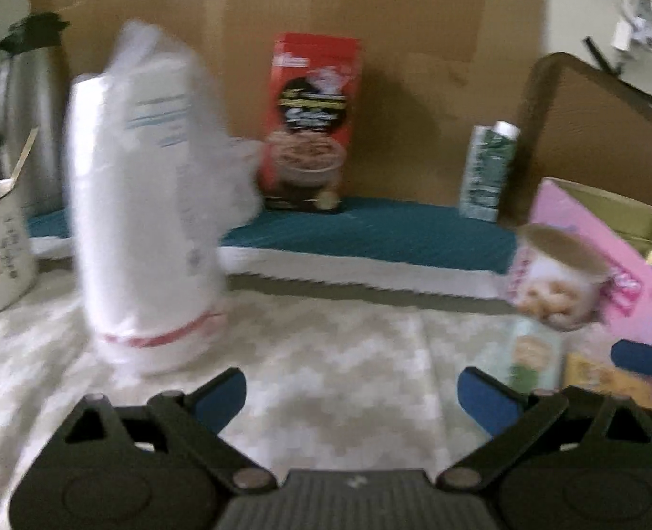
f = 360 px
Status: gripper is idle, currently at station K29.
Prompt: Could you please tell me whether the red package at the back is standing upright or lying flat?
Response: Standing upright

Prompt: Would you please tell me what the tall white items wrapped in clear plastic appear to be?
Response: A stack of disposable foam cups

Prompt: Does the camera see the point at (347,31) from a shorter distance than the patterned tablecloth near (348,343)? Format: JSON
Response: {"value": false}

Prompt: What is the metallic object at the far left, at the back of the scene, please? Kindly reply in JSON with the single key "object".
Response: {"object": "metal jug with a dark lid"}

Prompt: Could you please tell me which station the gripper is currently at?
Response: The gripper is currently at station K29.

